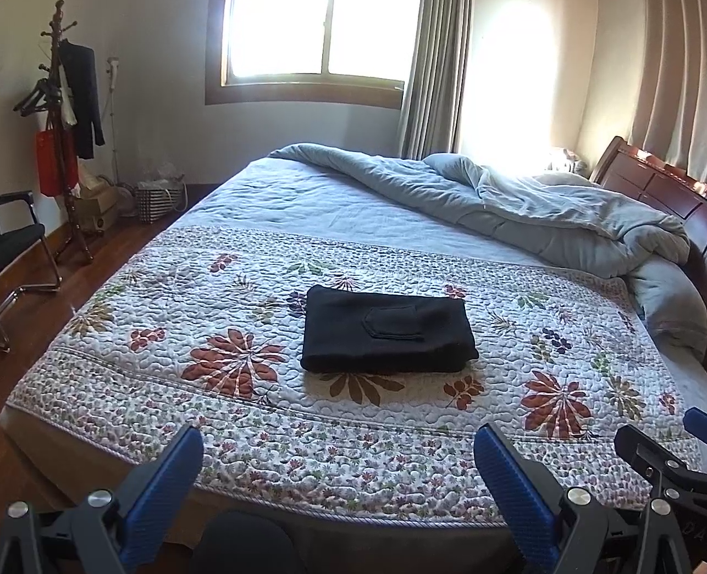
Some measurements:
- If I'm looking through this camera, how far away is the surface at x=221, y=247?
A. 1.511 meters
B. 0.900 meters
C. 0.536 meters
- B
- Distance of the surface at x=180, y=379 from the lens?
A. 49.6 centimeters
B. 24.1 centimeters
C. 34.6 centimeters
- A
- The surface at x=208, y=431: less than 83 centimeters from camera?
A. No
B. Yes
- B
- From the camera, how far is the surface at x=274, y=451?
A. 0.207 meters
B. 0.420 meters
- B
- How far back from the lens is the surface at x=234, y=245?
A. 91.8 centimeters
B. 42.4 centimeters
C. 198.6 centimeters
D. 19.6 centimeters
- A
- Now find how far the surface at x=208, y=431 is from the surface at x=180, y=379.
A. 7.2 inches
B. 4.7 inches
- B
